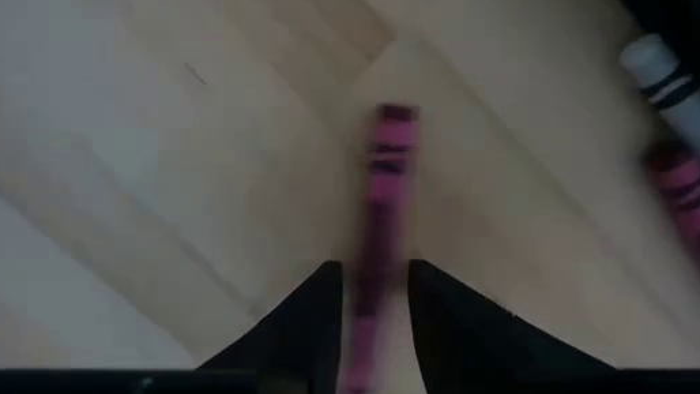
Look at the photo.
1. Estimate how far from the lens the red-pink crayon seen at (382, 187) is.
10.1 cm
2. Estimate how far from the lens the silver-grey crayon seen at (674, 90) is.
9.3 cm
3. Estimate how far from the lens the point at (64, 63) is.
9.8 cm
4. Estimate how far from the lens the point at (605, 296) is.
11.1 cm
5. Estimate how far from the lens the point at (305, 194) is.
10.5 cm
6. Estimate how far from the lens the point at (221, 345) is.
11.5 cm
